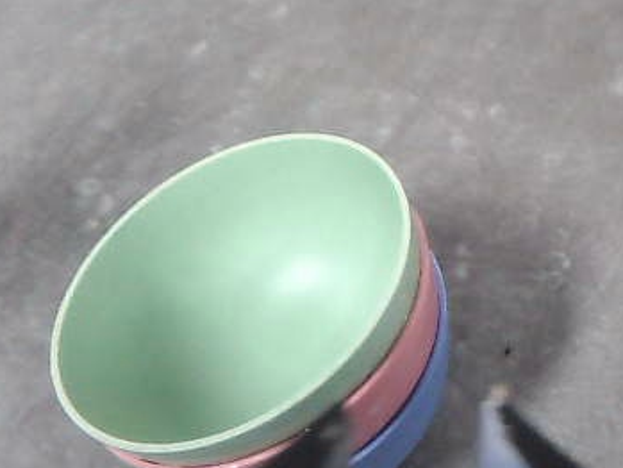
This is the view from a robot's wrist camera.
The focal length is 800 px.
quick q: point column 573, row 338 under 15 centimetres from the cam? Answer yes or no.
no
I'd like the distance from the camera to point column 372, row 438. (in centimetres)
The depth is 29.6 centimetres.
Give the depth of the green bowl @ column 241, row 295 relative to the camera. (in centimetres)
Estimated at 38.9 centimetres.
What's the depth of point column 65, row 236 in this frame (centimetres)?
Approximately 54.0 centimetres.
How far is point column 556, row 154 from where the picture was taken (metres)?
Somewhere near 0.441 metres.
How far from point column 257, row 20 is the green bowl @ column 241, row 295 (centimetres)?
~30.1 centimetres
